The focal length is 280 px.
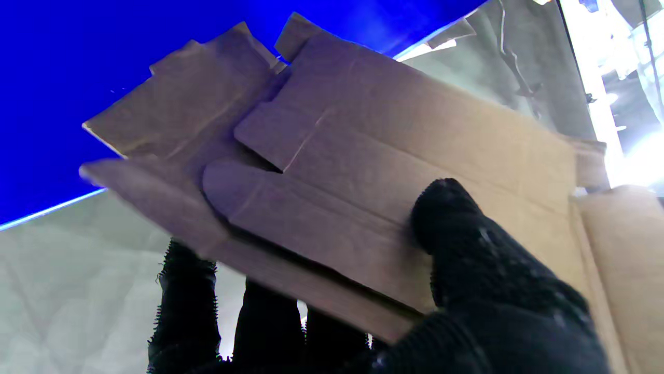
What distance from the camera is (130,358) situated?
1.491ft

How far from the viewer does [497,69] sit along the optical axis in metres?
0.896

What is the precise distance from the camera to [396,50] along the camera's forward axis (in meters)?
0.186

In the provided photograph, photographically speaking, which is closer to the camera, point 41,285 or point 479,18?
point 41,285

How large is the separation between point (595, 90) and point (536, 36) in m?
0.305

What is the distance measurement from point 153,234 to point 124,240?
4.2cm

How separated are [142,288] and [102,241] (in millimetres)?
100

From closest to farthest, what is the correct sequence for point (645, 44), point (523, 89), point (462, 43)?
point (462, 43), point (523, 89), point (645, 44)

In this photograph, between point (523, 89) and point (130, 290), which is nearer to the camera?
point (130, 290)

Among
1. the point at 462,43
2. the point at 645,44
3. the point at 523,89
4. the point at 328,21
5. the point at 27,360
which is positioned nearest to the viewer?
the point at 328,21

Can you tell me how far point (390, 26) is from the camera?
17.7cm

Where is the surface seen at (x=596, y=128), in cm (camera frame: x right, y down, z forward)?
(100.6, -23.2, 103.8)

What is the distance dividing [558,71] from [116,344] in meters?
1.455

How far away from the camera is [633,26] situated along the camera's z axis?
158.1cm

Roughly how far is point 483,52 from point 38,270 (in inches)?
45.91

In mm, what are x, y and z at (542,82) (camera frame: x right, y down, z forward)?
(757, -376, 982)

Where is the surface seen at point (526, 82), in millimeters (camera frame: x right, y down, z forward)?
(677, -363, 951)

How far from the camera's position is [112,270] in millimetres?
456

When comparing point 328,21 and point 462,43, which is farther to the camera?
point 462,43

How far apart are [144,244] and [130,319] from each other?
0.121m

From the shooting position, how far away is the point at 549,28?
39.01 inches

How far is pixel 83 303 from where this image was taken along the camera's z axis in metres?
0.438

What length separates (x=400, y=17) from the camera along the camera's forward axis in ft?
0.563
